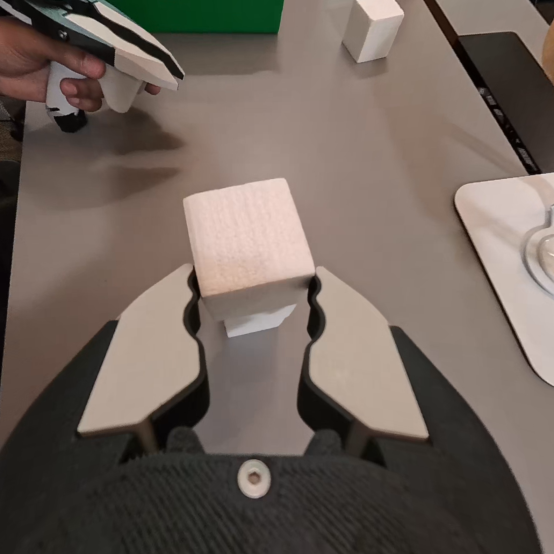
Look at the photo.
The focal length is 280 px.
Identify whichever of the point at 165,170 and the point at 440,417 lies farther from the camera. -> It would be the point at 165,170.
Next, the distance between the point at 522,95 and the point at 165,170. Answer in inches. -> Roughly 19 in in a straight line.
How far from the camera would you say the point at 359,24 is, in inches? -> Close to 15 in.
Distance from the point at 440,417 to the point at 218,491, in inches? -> Somewhere around 2 in.
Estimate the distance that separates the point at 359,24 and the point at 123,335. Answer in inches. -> I'd say 19 in.
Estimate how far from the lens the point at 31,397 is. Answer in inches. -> Around 9 in.
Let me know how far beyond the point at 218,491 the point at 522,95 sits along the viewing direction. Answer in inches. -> It's 15 in farther away.
